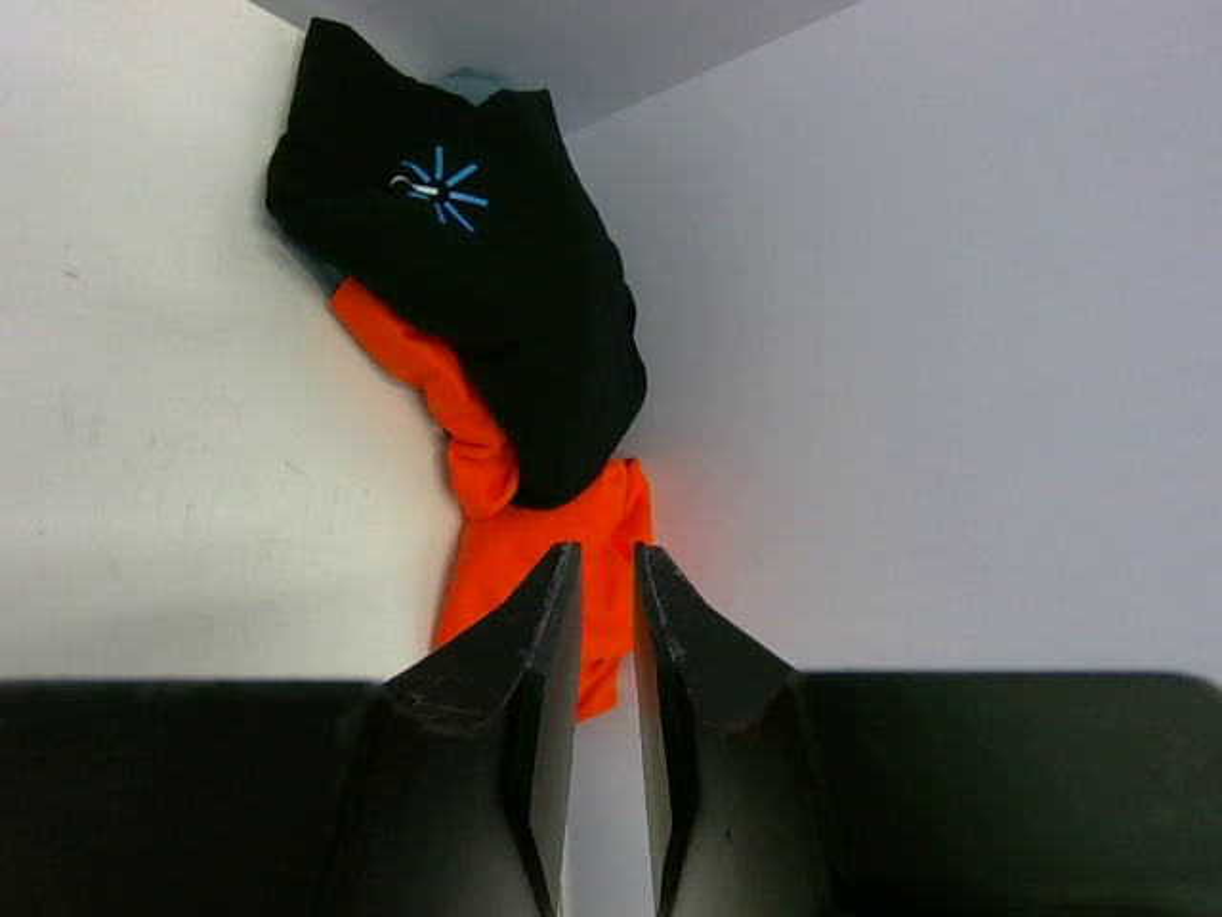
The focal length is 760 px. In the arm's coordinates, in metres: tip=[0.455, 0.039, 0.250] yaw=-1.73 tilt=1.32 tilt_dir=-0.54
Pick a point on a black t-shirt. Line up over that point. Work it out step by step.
Black t-shirt: at (447, 201)
Spot straight below the gripper: (81, 605)
Offset right in the picture ≈ 0.109 m
Offset up in the picture ≈ 0.210 m
Picture right, in the arm's axes = (cos(yaw), sin(yaw)) = (cos(-1.73), sin(-1.73)) = (-0.159, -0.987)
Picture up, in the arm's axes = (-sin(yaw), cos(yaw)) = (0.987, -0.159)
Move = offset right * picture right + offset up * picture up = 0.109 * (-0.159, -0.987) + 0.210 * (0.987, -0.159) = (0.190, -0.141) m
Target = tip + move = (0.455, 0.039) + (0.190, -0.141) = (0.645, -0.102) m
Distance to move = sqrt(0.190^2 + (-0.141)^2) = 0.237 m
Already lined up (within 0.02 m)? 0.237 >= 0.02, so no
